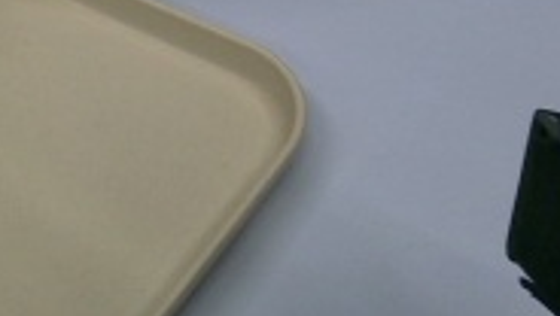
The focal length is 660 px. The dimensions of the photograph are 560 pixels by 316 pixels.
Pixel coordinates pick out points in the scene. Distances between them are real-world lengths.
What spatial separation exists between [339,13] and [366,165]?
7.3cm

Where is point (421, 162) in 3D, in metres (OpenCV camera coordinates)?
(0.042, 0.001, 0.221)

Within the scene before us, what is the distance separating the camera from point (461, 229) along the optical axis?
207 millimetres

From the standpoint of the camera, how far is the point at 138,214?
19.3cm

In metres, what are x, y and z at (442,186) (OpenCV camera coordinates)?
(0.047, 0.008, 0.216)

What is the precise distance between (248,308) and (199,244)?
0.070ft

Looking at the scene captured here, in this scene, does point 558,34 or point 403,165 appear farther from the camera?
point 558,34

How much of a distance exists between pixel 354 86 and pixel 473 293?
0.079m

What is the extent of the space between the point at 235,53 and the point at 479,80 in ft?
0.279

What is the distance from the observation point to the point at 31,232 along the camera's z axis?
0.186 m

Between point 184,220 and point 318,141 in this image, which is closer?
point 184,220

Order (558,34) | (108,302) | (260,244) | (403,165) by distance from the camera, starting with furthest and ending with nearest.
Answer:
(558,34)
(403,165)
(260,244)
(108,302)

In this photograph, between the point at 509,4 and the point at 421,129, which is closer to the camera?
the point at 421,129

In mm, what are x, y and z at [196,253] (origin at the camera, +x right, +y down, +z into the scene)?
(-24, 26, 187)

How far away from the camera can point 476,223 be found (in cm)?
20.8

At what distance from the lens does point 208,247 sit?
0.587 ft

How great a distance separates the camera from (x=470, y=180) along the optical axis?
0.716 feet

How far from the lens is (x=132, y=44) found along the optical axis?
0.235 m

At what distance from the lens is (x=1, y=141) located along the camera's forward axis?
0.671 ft

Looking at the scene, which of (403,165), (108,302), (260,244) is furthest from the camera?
(403,165)

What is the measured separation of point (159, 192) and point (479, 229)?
92 mm

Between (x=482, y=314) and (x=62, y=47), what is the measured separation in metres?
0.158

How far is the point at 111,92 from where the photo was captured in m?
0.221
